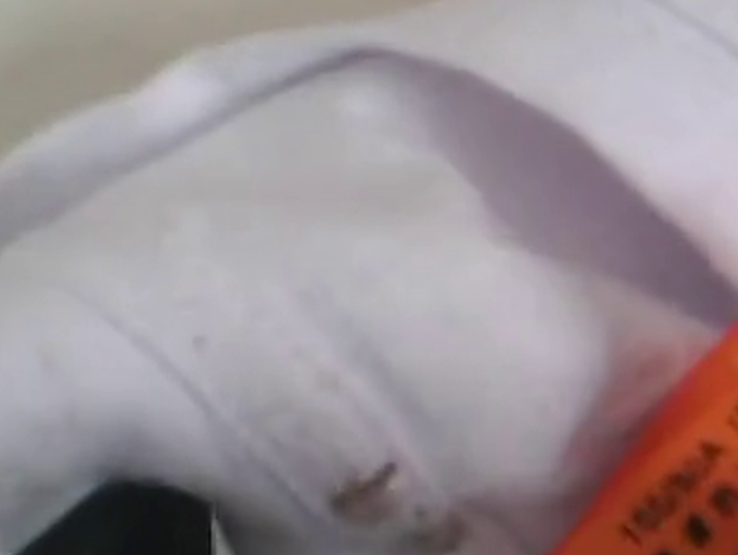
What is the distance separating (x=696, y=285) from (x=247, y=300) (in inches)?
1.77

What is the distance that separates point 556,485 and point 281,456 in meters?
0.026

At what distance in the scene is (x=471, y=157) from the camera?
0.378ft

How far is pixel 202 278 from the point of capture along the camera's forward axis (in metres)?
0.106

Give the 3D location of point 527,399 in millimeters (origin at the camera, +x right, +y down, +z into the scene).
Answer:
(15, 11, 107)

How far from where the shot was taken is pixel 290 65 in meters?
0.119

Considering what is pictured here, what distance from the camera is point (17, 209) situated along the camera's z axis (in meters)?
0.126

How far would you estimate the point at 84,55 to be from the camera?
0.486ft

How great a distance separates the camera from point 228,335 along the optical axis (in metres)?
0.105

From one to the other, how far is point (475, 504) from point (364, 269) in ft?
0.080

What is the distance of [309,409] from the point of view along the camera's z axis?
0.105 metres

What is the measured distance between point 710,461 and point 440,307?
0.028 meters

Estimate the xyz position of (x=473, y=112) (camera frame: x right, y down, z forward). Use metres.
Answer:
(0.010, -0.016, 0.115)

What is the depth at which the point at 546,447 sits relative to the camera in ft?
0.356

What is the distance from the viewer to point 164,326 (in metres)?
0.104

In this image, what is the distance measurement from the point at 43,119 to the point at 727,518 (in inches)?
3.75

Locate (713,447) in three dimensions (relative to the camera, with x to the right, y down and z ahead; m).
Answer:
(0.031, 0.015, 0.103)
